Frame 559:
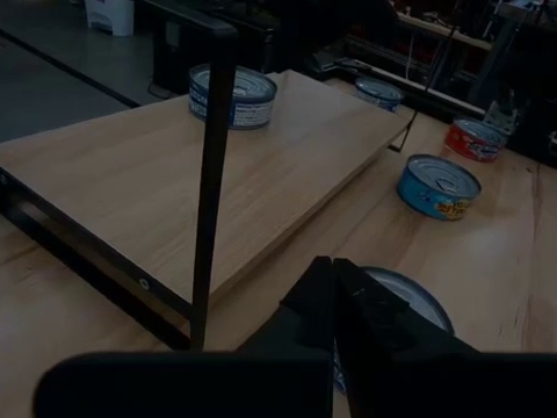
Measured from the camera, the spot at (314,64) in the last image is sixty-seven centimetres away.
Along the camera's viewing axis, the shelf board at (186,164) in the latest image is thirty centimetres out.
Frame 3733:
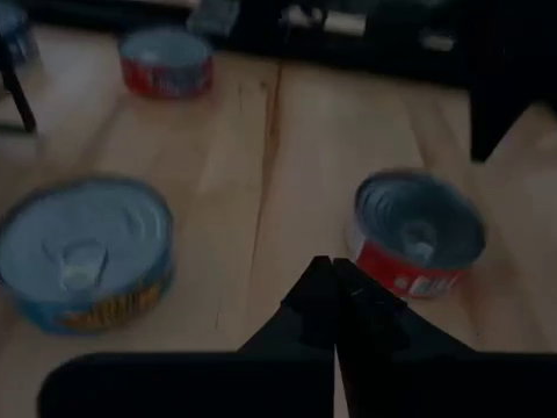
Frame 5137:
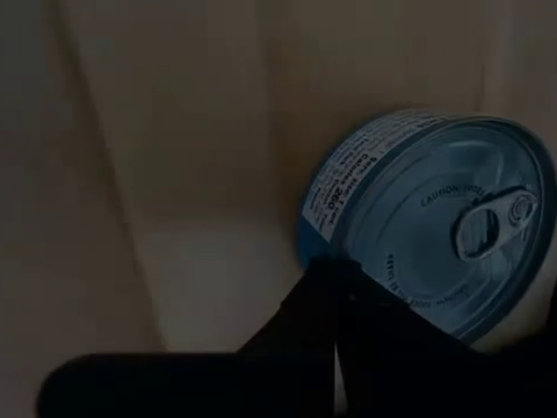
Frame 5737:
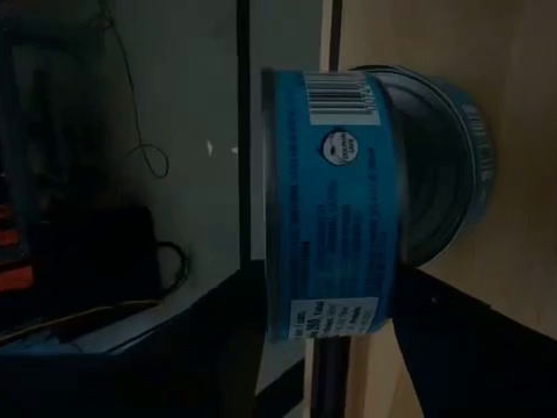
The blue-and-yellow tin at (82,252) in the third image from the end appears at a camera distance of nineteen centimetres.
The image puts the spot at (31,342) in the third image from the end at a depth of nineteen centimetres.
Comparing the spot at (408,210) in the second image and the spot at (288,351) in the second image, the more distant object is the spot at (408,210) in the second image.
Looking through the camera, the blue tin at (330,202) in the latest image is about nine centimetres away.
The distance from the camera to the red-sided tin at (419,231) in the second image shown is twenty-two centimetres.
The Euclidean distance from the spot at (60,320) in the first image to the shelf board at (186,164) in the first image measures thirteen centimetres.
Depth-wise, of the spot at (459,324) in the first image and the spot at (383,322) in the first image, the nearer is the spot at (383,322) in the first image.
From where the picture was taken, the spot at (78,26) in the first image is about three hundred twenty-five centimetres away.
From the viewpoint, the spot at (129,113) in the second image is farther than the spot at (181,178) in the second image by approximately five centimetres.
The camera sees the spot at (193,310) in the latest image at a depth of seven centimetres.
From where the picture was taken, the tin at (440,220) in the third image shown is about eleven centimetres away.
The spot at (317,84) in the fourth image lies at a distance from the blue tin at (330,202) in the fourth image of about three centimetres.
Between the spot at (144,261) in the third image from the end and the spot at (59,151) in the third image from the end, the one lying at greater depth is the spot at (59,151) in the third image from the end.
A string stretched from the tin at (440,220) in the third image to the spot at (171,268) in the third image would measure eight centimetres.
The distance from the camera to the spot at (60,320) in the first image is twenty-two centimetres.
